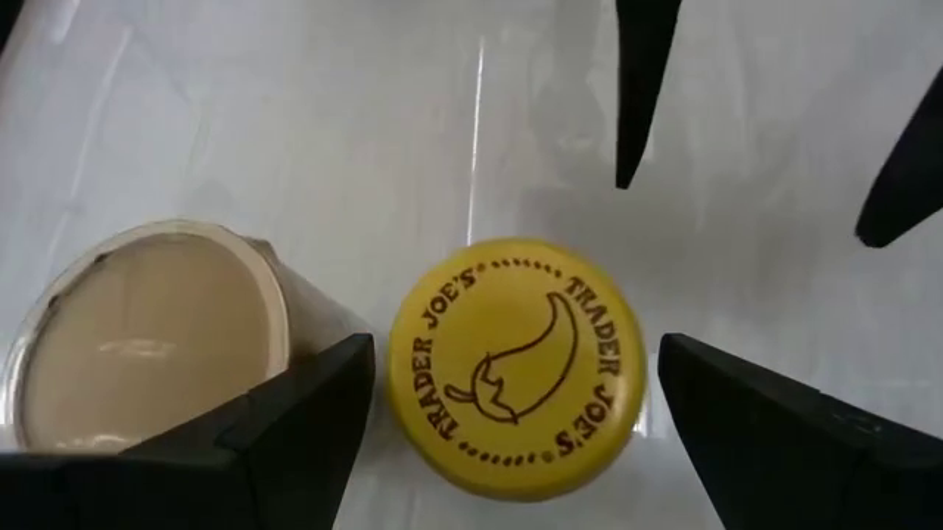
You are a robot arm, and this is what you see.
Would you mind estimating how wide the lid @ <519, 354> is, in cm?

4.3 cm

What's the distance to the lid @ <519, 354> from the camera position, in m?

0.082 m

